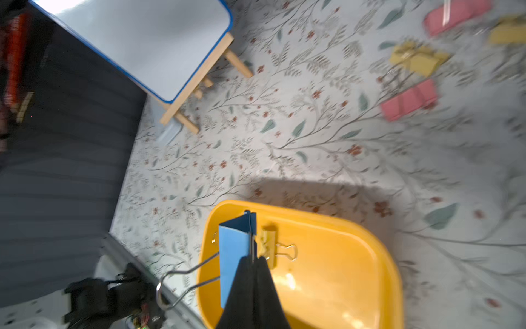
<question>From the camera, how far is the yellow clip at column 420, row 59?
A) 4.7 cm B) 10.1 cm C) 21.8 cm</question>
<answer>C</answer>
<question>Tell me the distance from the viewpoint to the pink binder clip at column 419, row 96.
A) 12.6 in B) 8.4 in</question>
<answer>B</answer>
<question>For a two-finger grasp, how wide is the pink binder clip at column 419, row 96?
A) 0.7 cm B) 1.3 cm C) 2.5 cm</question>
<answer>C</answer>
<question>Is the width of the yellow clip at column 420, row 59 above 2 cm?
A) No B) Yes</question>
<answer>B</answer>
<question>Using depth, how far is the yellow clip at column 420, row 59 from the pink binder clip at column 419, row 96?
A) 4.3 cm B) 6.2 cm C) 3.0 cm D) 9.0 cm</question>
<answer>A</answer>
